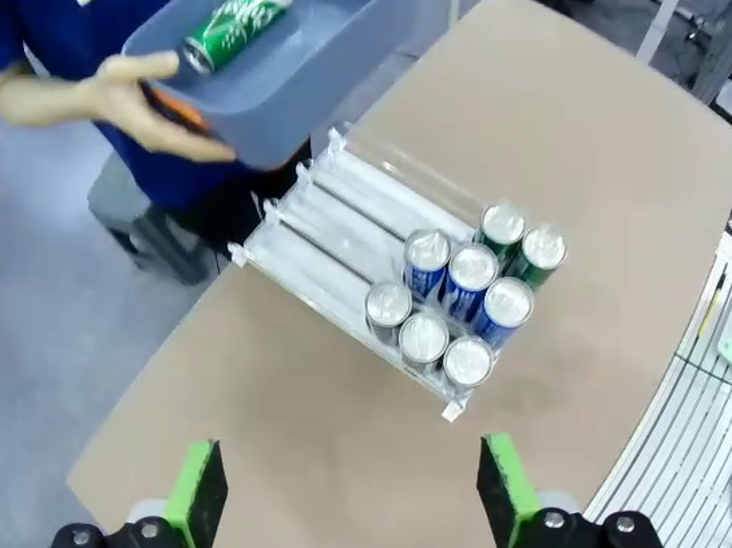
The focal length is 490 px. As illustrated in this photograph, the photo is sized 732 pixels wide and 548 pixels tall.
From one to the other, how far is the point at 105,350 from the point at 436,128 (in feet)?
4.736

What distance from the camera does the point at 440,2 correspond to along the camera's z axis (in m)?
2.058

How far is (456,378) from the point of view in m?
0.485

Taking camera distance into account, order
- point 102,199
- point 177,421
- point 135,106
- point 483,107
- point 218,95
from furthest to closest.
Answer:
point 102,199 → point 483,107 → point 177,421 → point 218,95 → point 135,106

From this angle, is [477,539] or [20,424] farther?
[20,424]

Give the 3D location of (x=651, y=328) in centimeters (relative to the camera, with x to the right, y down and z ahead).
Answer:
(40.8, 7.3, 60.4)

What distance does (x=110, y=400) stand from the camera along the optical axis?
1500mm

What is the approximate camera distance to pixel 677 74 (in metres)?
1.859

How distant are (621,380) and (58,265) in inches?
77.77

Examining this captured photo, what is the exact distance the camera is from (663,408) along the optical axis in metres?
0.689

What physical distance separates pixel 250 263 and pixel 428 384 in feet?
0.986

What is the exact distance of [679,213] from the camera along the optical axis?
0.659 metres

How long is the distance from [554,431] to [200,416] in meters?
0.474

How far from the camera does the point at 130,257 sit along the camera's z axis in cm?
163.6

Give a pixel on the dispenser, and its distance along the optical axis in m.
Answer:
[339,218], 0.684 m

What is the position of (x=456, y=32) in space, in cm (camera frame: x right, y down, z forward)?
(16.8, -44.4, 80.1)

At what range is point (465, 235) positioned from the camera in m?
0.660

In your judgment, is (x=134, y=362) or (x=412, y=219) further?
(x=134, y=362)
